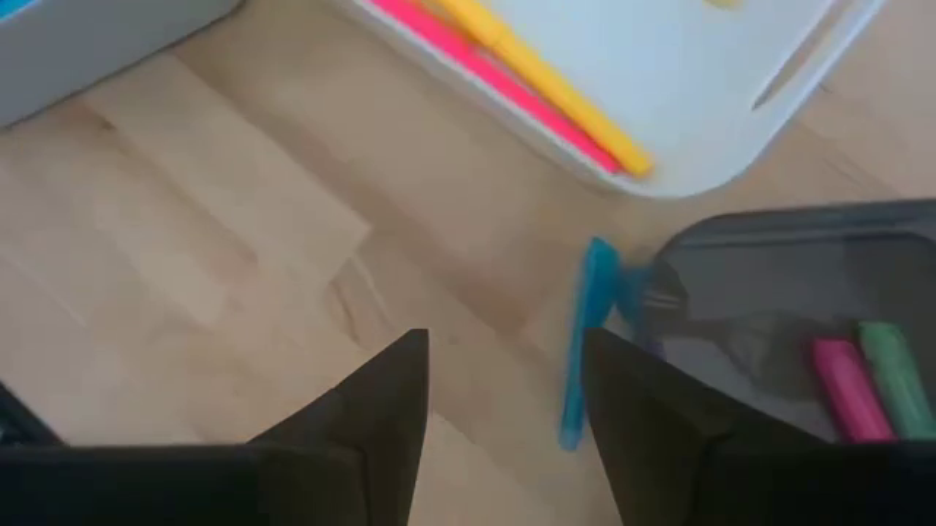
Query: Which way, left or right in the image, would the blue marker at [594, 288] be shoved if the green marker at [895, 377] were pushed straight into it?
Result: left
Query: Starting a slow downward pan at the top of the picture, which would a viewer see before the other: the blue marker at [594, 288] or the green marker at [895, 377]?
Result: the blue marker
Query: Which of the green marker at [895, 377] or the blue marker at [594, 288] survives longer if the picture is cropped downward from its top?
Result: the green marker
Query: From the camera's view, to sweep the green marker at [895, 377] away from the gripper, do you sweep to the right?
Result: yes
